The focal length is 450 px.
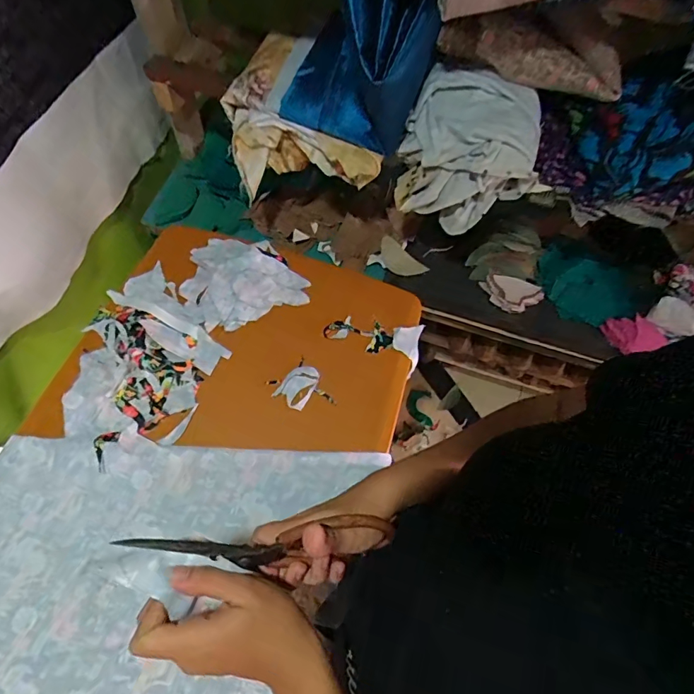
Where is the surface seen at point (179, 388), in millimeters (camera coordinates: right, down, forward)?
(-242, 60, 642)

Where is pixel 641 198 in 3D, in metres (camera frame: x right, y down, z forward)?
(0.404, -0.204, 0.636)

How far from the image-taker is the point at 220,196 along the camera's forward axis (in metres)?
0.95

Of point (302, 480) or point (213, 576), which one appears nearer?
point (213, 576)

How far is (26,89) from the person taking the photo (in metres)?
0.64

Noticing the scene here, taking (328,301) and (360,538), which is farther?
(328,301)

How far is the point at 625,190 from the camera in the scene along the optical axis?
0.63 metres

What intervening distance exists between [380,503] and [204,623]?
144mm

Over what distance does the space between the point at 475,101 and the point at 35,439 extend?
29.58 inches

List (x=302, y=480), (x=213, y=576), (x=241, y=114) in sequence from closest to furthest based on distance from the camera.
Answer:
(x=213, y=576) → (x=302, y=480) → (x=241, y=114)

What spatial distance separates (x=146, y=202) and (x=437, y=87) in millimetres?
704

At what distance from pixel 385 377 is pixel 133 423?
379mm

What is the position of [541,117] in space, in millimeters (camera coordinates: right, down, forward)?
(280, -330, 661)

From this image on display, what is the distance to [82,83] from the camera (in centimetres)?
76.7

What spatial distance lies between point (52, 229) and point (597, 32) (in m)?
0.86

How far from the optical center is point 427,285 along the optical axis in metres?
0.89

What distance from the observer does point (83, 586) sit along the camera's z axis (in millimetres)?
522

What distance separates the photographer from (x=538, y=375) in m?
1.12

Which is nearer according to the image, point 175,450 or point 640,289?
point 175,450

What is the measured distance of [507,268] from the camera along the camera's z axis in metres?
0.88

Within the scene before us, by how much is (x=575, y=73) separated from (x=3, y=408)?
106.8 cm

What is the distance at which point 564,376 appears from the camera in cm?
108.7

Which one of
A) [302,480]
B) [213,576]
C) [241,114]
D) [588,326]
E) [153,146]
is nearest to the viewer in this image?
[213,576]
